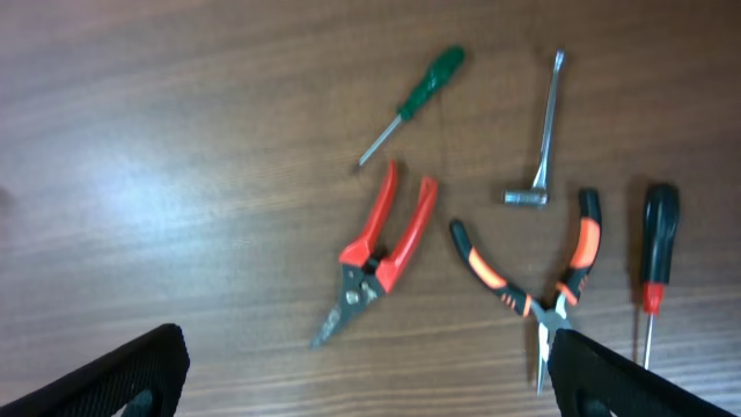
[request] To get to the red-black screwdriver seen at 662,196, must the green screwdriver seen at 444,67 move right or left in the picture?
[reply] Right
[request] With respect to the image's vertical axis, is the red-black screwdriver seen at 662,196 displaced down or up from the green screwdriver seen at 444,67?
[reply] Down
